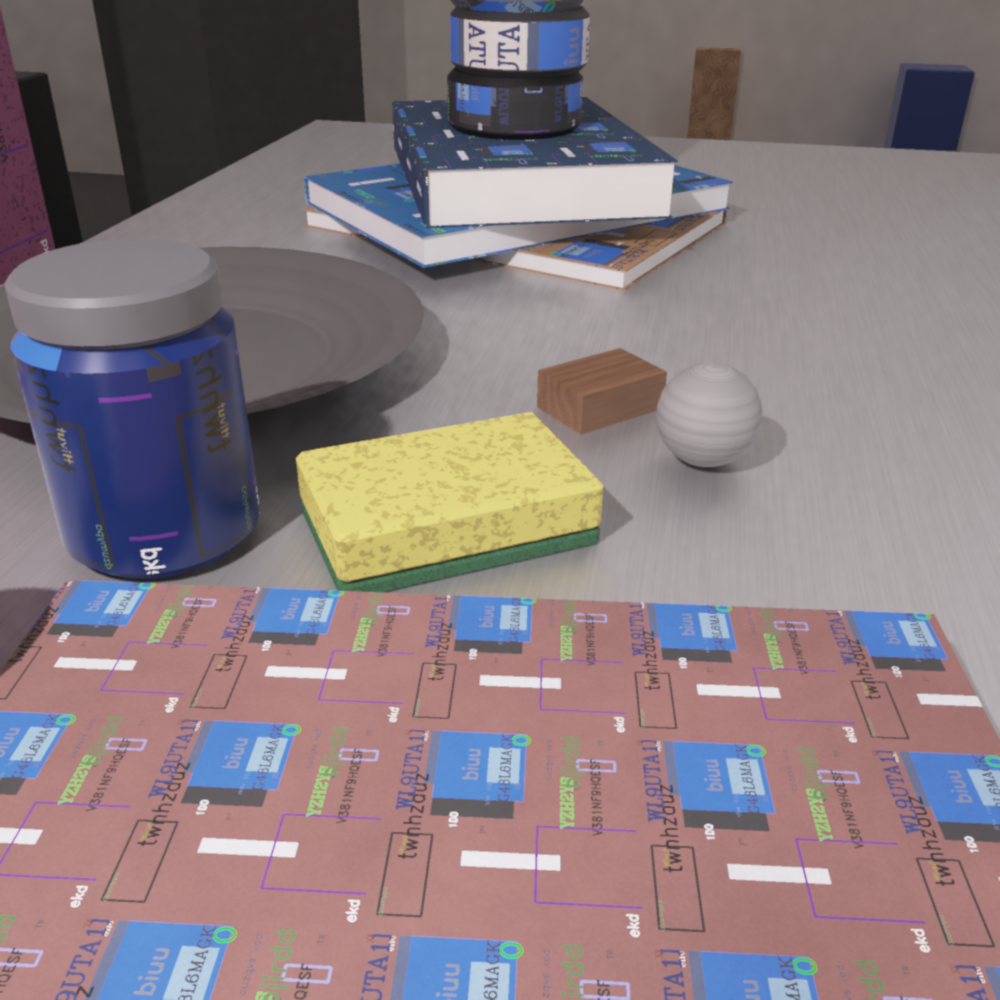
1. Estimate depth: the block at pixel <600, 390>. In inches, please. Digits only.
16.0
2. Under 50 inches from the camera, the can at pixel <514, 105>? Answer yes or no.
Yes
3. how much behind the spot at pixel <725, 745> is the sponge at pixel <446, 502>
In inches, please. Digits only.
3.3
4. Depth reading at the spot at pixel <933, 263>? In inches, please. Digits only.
23.9
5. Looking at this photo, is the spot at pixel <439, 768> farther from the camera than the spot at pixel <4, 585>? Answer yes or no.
No
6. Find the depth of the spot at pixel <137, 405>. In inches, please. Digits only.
11.2
